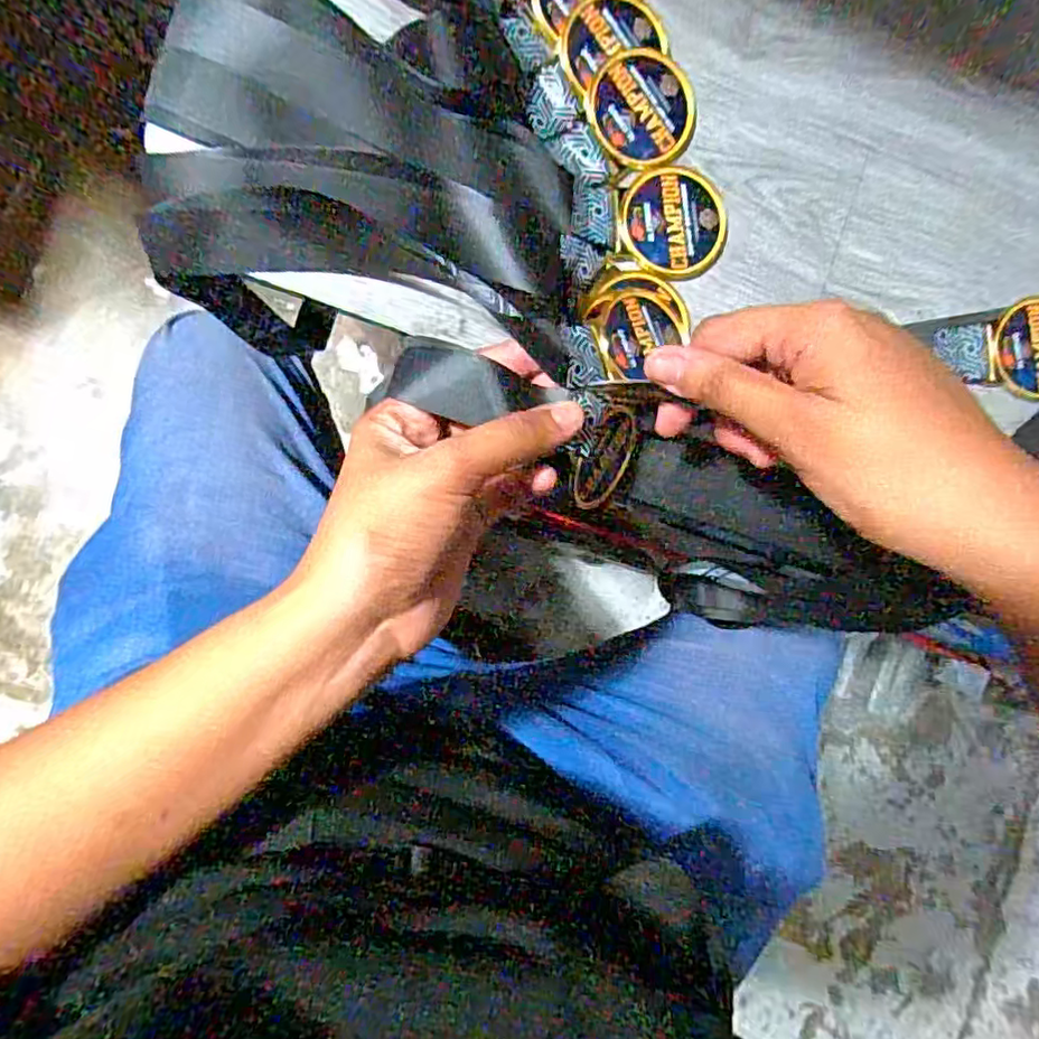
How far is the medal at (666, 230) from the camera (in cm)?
29.8
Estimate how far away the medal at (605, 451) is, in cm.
29.7
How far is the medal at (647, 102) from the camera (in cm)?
29.3
